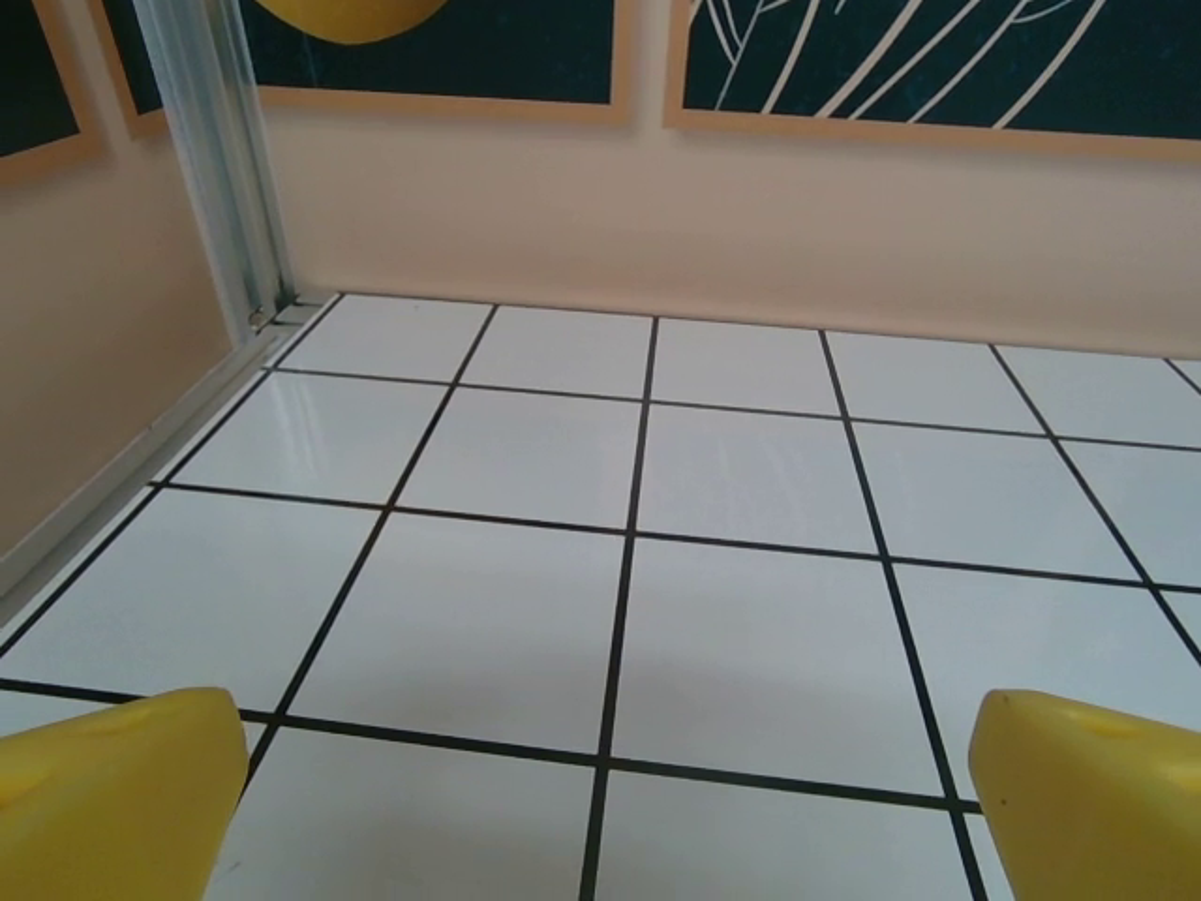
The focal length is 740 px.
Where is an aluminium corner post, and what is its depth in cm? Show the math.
Location: (226, 169)
Edges: (182, 175), (265, 151)
Size in the image = sqrt((265 - 182)**2 + (175 - 151)**2) = 86 px
Physical size ~ 5.2 cm
Depth = focal length * physical size / size in the image = 740 * 5.2 / 86 = 44.7 cm
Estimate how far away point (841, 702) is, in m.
0.234
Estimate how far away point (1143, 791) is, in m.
0.066
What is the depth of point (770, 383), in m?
0.395
